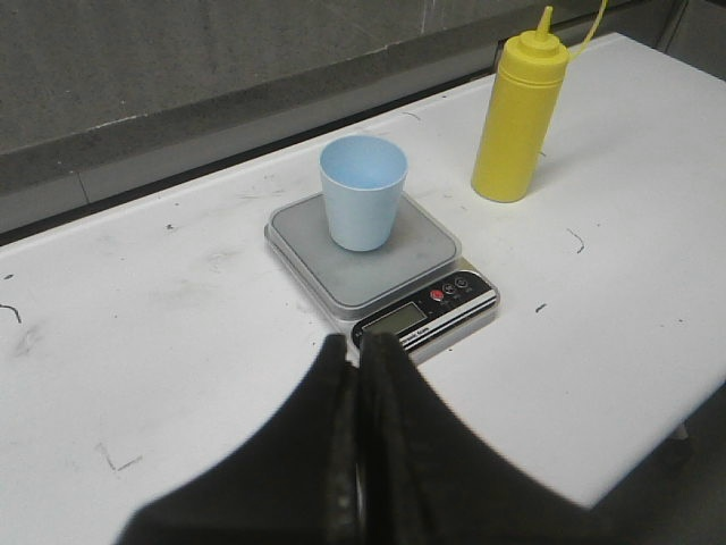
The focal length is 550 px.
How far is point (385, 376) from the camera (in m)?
0.095
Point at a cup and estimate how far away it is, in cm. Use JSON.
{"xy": [364, 169], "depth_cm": 50.0}
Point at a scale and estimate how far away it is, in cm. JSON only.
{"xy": [412, 288], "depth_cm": 48.9}
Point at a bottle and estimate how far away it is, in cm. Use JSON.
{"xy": [533, 65], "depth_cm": 50.8}
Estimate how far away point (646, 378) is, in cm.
46.3
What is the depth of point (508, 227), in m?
0.594
